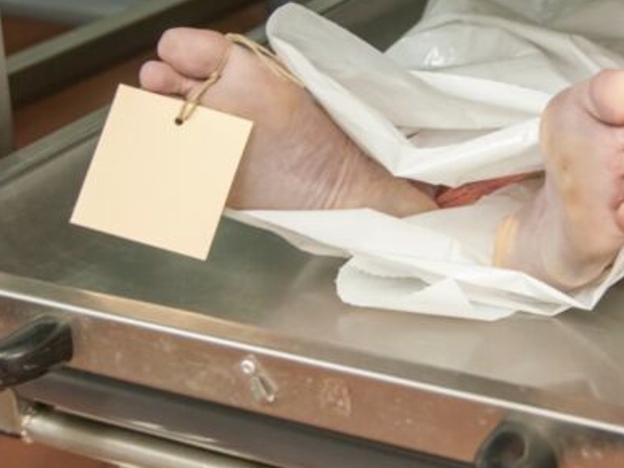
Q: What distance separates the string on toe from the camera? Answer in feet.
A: 5.0
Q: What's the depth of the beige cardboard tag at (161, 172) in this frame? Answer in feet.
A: 5.0
